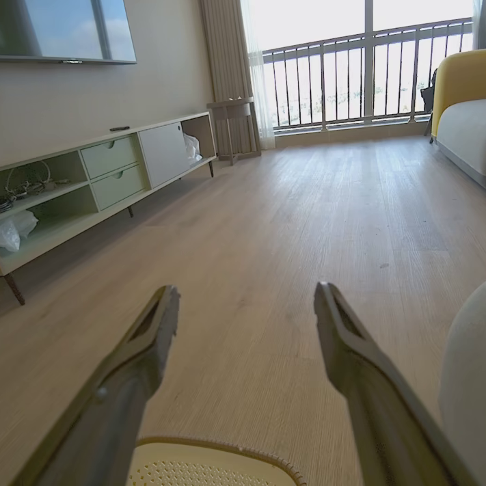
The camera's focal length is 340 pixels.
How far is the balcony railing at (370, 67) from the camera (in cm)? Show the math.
Physical size ≈ 78.5 cm
Opposite edges: (365, 33), (379, 121)
Size in pixels = √((379 − 365)² + (121 − 33)²) = 89 px
Distance = focal length × physical size / size in pixels = 340 × 78.5 / 89 = 299.9 cm
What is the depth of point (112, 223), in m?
2.042
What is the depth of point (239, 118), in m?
3.184
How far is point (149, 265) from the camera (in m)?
1.431
